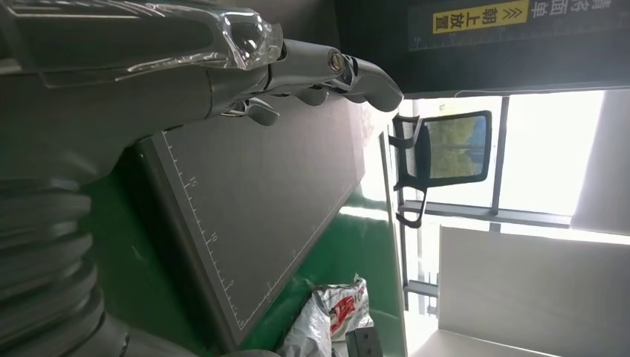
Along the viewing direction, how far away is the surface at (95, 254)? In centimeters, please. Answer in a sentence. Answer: The surface at (95, 254) lies at roughly 21.7 centimeters from the camera.
